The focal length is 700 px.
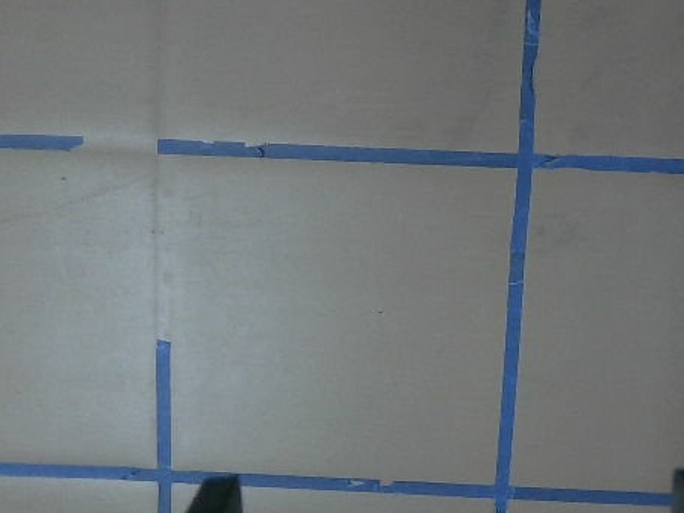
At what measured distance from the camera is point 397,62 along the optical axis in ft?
1.517

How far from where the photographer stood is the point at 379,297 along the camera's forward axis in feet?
1.611

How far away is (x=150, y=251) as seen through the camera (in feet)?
1.645

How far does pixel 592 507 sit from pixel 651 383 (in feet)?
0.332

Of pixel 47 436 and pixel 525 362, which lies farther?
pixel 47 436

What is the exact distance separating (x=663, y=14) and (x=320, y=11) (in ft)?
0.738

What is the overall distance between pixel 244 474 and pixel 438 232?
0.226 meters

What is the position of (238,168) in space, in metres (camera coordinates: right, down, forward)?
(-0.070, -0.060, 0.485)

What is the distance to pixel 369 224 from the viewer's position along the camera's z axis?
483mm

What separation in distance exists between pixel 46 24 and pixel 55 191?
111 millimetres

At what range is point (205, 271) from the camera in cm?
50.0

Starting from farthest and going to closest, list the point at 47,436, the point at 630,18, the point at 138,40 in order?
the point at 47,436
the point at 138,40
the point at 630,18

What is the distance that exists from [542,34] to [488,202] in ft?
0.381

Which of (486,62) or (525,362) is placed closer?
(486,62)

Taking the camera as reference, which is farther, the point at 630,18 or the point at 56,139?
the point at 56,139

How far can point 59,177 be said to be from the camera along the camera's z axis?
1.635 feet

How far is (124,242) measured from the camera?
50.2 cm

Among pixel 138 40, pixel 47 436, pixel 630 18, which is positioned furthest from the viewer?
pixel 47 436

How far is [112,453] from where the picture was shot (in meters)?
0.531

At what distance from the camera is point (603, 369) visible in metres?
0.484

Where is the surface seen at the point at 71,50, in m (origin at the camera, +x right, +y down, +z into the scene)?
(-0.180, -0.138, 0.482)

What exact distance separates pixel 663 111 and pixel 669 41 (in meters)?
0.045

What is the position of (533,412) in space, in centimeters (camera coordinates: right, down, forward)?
(13.6, 11.1, 49.4)
